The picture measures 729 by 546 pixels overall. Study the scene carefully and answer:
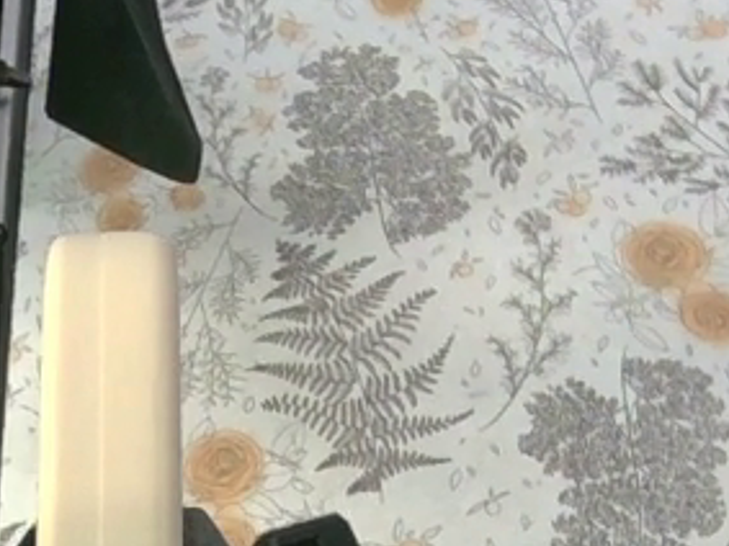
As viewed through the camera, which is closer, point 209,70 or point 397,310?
point 397,310

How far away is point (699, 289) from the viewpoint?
57.2cm

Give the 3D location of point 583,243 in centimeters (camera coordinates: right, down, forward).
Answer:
(10.5, -1.3, 59.4)

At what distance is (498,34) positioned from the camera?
68.9 centimetres

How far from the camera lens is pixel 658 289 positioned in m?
0.574

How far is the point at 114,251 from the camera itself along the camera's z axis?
0.096 metres

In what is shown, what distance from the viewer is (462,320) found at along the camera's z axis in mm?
570

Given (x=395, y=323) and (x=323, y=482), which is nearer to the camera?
(x=323, y=482)

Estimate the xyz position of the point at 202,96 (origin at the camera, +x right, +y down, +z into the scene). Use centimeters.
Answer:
(-10.0, -10.6, 68.3)

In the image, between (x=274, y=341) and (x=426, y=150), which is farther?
(x=426, y=150)

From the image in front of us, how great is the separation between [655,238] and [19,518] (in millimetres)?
342

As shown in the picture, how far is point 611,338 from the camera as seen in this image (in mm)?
559

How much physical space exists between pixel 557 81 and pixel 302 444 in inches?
10.27

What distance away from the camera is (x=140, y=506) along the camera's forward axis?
0.086m

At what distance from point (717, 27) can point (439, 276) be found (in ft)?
0.724

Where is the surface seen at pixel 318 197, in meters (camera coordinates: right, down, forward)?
(-0.028, -0.041, 0.626)

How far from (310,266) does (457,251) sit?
7.5 cm

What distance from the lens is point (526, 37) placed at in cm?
68.5

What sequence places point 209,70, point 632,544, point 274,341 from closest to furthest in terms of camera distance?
point 632,544 → point 274,341 → point 209,70

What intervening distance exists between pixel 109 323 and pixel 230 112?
0.592 m

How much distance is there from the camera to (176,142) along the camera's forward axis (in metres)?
0.332

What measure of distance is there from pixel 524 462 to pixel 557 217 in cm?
14.1

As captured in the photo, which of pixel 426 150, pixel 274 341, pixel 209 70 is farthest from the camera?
pixel 209 70
